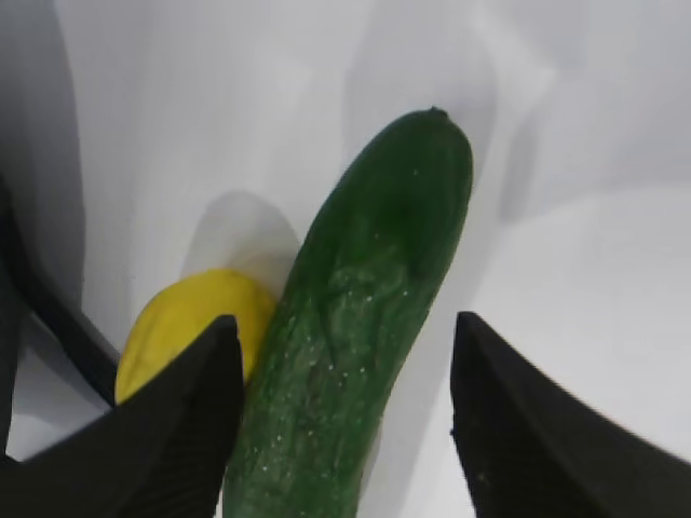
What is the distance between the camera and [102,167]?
0.765ft

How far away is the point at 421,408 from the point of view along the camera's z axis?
0.639ft

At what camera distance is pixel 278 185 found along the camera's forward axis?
200 millimetres

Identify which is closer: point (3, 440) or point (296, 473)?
point (296, 473)

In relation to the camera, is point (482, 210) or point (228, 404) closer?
point (228, 404)

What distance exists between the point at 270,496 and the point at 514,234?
117 mm

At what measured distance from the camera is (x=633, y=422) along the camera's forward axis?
16.7cm

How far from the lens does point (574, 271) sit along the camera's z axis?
16.5 cm

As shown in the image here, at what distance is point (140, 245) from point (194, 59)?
0.277 ft

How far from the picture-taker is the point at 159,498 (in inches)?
2.76

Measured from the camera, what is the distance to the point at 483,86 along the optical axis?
16.3cm

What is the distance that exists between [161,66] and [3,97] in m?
0.096

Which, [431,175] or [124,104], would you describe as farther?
[124,104]

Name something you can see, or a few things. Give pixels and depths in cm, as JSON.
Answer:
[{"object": "lemon", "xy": [178, 317], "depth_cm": 18.4}, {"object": "cucumber", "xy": [367, 313], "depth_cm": 15.2}]

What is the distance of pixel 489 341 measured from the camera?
0.101 meters

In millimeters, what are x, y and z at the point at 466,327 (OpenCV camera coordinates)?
(24, 18, 108)

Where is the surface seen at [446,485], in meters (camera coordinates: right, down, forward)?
(0.036, 0.091, 0.197)

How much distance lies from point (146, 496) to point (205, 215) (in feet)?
0.528
